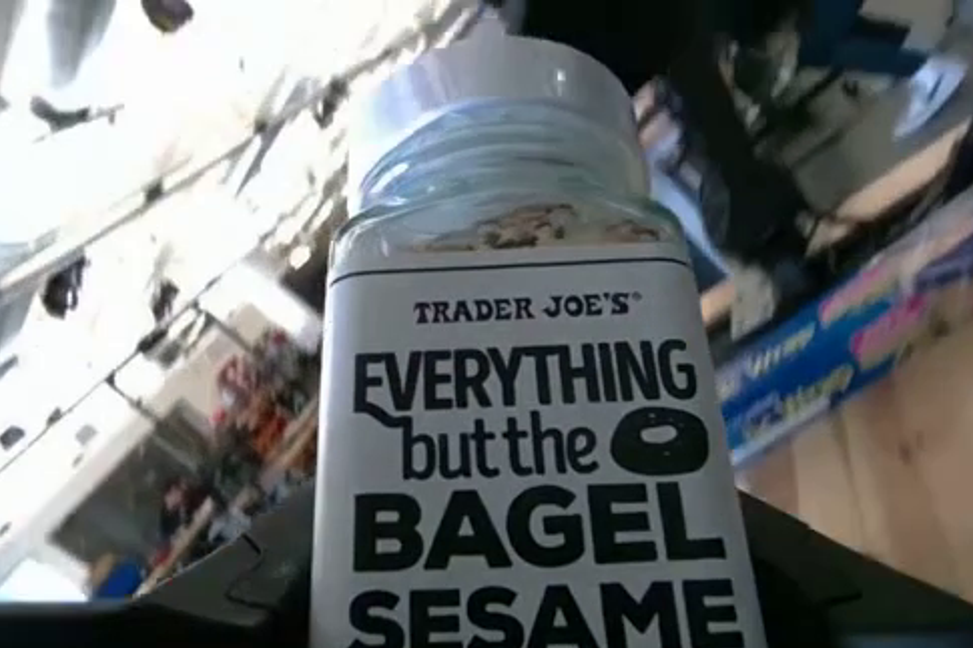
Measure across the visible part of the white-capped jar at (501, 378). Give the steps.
True size ~ 4.3 cm
Edges: (323, 380), (713, 377)
Apparent size = sqrt((713 - 323)**2 + (380 - 377)**2) = 390 px
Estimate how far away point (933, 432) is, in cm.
43.6
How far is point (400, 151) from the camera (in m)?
0.09
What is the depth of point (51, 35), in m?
2.88
